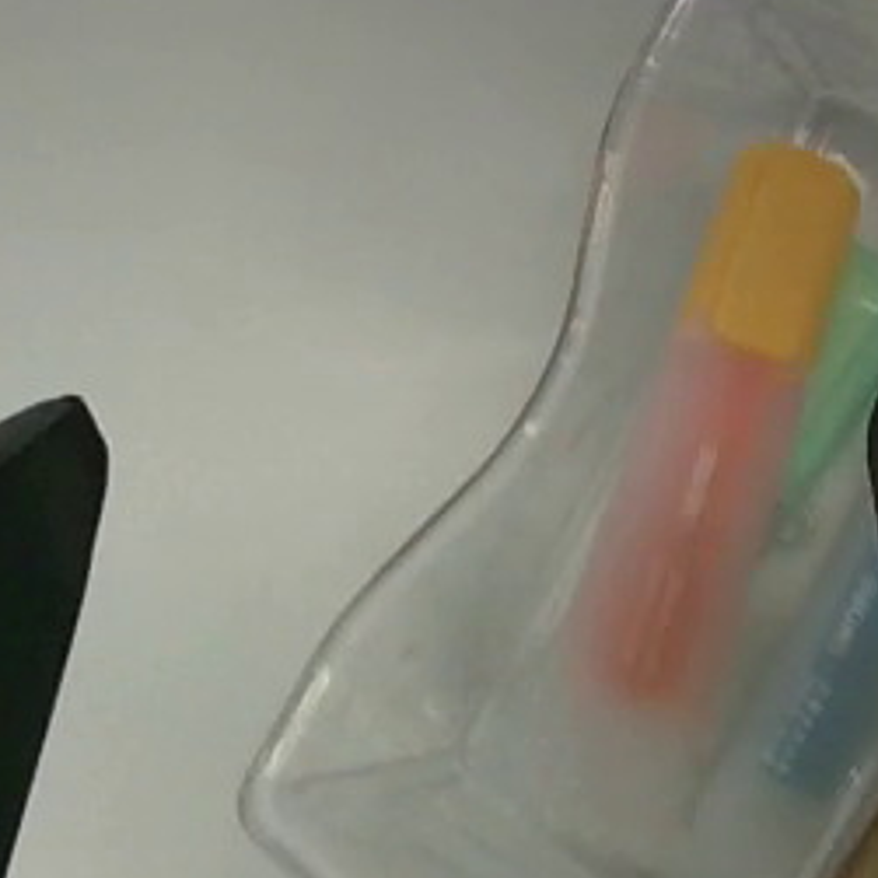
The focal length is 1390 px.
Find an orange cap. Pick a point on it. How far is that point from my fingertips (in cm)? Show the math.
Where the fingertips would meet: at (483, 423), depth ≈ 14.9 cm
Orange cap: at (778, 243), depth ≈ 23.4 cm
Ahead = object depth − fingertip depth = 23.4 − 14.9 = 8.5 cm
Right of the fingertips ≈ 4.7 cm
Down from the fingertips ≈ -1.9 cm
Straight-line distance = √(ahead² + right² + down²) = √(8.5² + 4.7² + (-1.9)²) = 9.9 cm
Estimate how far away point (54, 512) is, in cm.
13.6
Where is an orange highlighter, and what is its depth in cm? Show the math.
Position in the image: (652, 627)
Edge pixels: (626, 710), (800, 148)
Apparent size = √((800 − 626)² + (710 − 148)²) = 588 px
Actual size ≈ 10.3 cm
Distance from the camera = focal length × actual size ÷ apparent size = 1390 × 10.3 ÷ 588 = 24.3 cm
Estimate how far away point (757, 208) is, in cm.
23.5
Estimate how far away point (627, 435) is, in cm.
26.5
